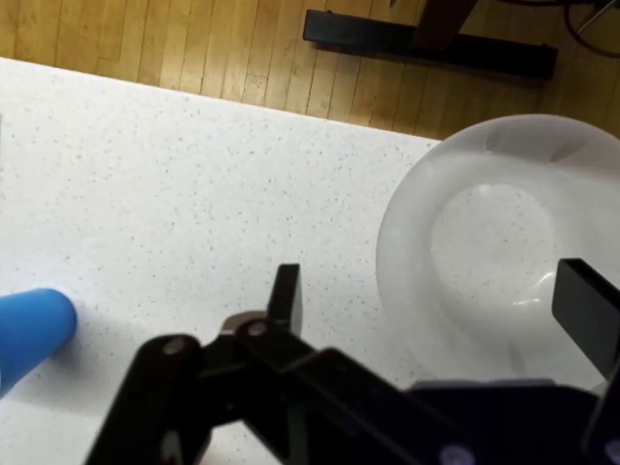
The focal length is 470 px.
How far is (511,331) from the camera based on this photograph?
1.284 feet

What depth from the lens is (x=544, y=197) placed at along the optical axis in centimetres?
38.5

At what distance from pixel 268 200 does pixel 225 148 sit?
0.06 meters

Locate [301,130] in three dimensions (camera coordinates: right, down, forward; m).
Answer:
(-0.007, -0.088, 0.405)

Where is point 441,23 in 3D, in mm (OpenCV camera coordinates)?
(250, -398, 878)

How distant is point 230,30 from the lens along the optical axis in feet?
4.12

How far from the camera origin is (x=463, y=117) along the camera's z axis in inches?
47.60

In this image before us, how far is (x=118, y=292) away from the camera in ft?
1.47

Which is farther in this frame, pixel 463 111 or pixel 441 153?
pixel 463 111

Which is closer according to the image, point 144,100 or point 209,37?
point 144,100

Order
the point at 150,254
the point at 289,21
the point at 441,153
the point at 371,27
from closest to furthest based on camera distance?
1. the point at 441,153
2. the point at 150,254
3. the point at 371,27
4. the point at 289,21

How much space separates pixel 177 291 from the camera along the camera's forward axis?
0.44 m

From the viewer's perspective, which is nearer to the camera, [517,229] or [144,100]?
[517,229]

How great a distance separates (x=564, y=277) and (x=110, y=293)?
1.319 ft

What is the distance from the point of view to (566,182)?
1.205 ft

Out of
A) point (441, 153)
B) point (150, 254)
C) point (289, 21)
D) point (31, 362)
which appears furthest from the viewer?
point (289, 21)

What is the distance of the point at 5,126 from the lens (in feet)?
1.45

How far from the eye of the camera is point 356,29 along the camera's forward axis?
1.15 meters

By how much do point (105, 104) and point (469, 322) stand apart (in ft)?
1.22

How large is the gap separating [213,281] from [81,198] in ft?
0.46

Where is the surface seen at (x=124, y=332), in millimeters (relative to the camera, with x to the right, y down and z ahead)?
(-171, 93, 451)

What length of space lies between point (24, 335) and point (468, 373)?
340mm

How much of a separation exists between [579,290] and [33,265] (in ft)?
1.52
